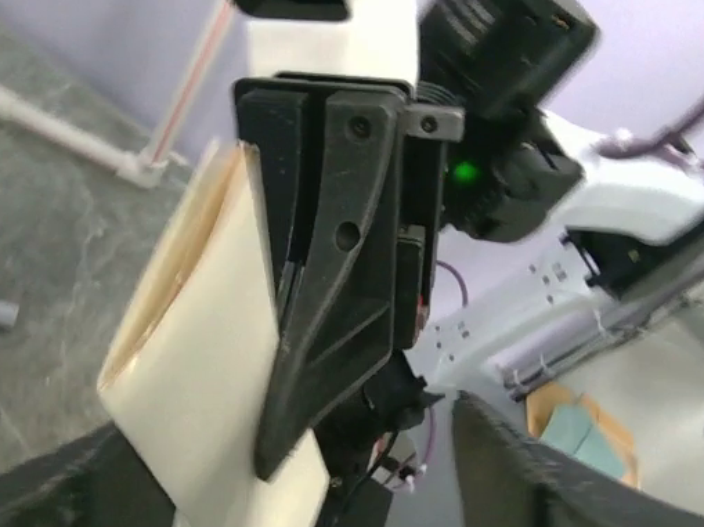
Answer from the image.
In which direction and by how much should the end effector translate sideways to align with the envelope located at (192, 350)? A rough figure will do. Probably 3 centimeters left.
